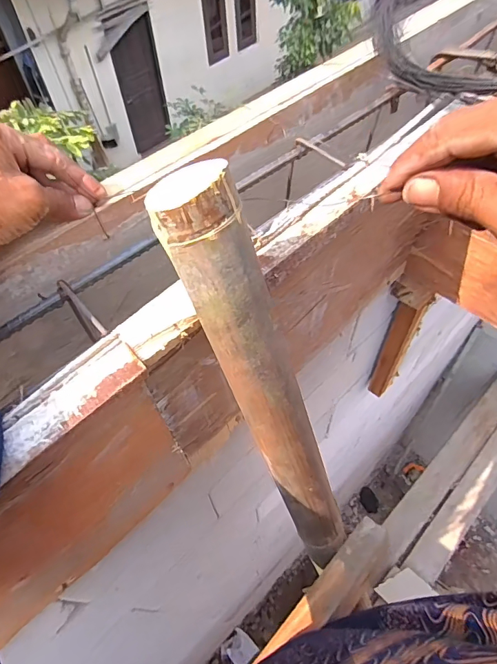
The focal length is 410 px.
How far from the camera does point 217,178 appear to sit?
0.732 ft

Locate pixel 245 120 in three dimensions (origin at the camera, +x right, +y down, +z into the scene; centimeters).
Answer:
(-0.3, -21.3, 42.9)

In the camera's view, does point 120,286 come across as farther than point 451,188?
Yes

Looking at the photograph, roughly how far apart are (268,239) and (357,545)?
39.3cm

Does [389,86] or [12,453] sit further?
[389,86]

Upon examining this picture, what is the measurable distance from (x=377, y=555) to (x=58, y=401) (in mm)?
429

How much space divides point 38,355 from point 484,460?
243.6 cm

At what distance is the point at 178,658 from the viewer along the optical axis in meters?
1.932

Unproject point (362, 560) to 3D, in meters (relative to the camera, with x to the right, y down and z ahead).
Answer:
(0.139, 0.280, 0.491)

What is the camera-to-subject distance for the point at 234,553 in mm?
2157

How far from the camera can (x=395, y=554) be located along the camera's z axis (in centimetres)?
189.3

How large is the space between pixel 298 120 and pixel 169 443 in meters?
0.380

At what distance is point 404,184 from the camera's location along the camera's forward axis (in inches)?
8.67

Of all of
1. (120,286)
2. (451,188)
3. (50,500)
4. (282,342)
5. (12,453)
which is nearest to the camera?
(451,188)

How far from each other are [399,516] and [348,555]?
175.8 centimetres

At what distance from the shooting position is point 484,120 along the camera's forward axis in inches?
7.19

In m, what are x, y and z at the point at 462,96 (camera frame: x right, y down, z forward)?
(0.206, -0.225, 0.416)

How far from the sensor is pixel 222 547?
2141 millimetres

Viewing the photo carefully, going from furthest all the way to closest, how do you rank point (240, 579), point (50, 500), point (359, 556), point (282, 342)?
point (240, 579), point (359, 556), point (50, 500), point (282, 342)

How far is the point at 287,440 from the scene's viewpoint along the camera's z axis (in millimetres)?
350

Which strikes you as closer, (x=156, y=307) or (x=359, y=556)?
(x=156, y=307)

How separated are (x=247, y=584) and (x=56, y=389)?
7.803 ft

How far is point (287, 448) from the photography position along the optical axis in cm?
35.6
